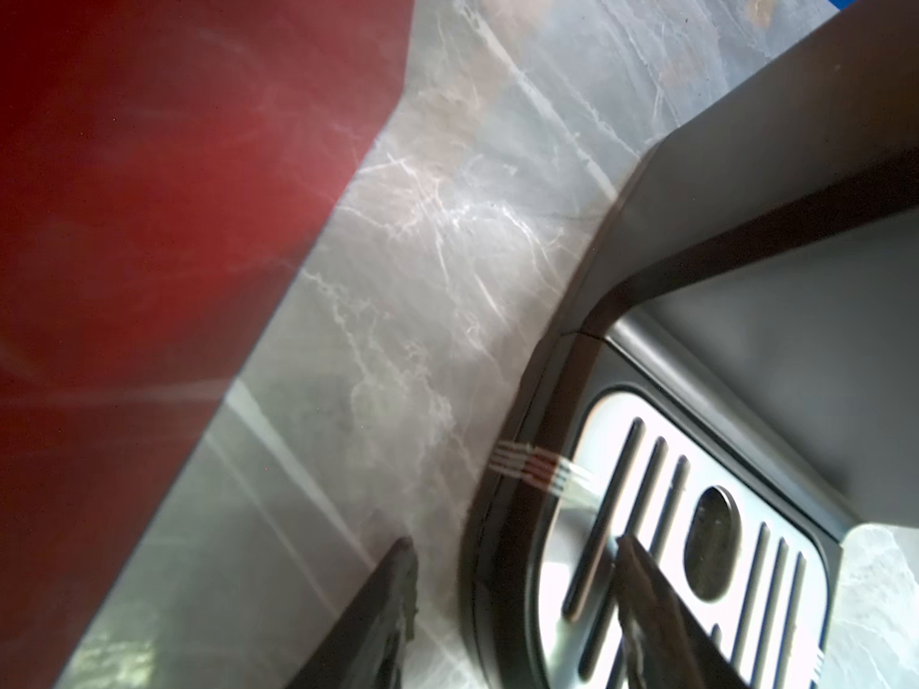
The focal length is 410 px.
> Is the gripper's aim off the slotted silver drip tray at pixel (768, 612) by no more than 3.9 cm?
no
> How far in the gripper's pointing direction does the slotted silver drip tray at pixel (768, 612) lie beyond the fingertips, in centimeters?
Around 1.3 cm to go.
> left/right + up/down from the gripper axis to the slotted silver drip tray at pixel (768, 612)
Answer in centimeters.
You'd move 7.7 cm right and 4.3 cm down.
